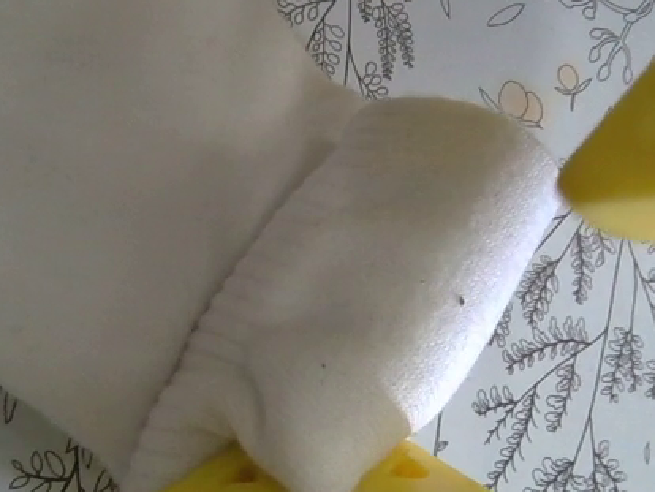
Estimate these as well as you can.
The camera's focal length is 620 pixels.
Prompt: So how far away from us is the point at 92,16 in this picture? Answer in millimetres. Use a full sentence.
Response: From the viewpoint of this photo, the point at 92,16 is 101 millimetres away.

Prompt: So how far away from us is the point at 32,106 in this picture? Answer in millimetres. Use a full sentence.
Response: From the viewpoint of this photo, the point at 32,106 is 95 millimetres away.

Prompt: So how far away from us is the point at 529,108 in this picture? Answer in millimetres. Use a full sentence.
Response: From the viewpoint of this photo, the point at 529,108 is 151 millimetres away.

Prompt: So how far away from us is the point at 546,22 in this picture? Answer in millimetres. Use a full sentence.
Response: From the viewpoint of this photo, the point at 546,22 is 158 millimetres away.

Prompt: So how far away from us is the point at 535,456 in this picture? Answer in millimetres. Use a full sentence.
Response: From the viewpoint of this photo, the point at 535,456 is 138 millimetres away.

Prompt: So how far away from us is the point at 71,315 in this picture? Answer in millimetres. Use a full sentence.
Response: From the viewpoint of this photo, the point at 71,315 is 94 millimetres away.

